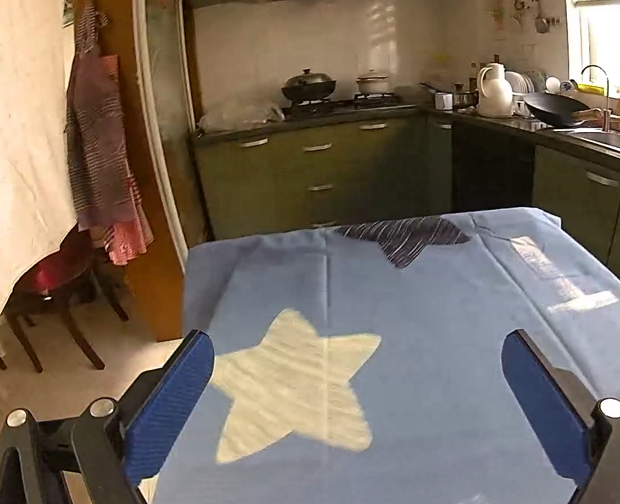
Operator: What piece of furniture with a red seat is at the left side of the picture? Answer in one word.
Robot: Chair
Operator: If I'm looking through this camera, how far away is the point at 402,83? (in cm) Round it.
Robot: 217 cm
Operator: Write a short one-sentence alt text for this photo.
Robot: A gripper's two blue fingers face a blue cloth with star shapes in a kitchen with green cabinets.
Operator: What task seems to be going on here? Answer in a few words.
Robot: Handling a cloth
